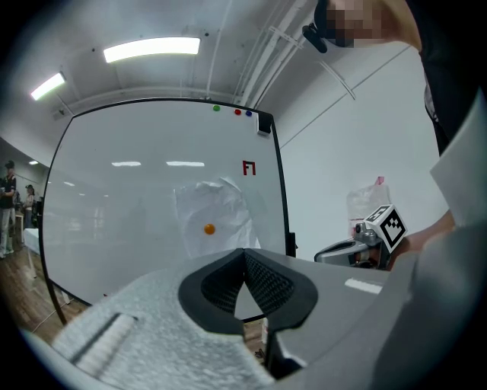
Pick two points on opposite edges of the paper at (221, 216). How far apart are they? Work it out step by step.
Physical size: about 21.5 cm
Endpoints: (179, 227), (248, 210)
Size in the image = sqrt((248 - 179)^2 + (227 - 210)^2) = 71 px
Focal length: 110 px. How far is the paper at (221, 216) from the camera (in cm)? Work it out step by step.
Depth = focal length * physical size / size in the image = 110 * 21.5 / 71 = 33.3 cm
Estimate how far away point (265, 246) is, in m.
0.373
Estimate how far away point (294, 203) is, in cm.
131.0
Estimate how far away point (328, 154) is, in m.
0.901
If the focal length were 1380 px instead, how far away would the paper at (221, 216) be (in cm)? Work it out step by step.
Depth = focal length * physical size / size in the image = 1380 * 21.5 / 71 = 417.9 cm
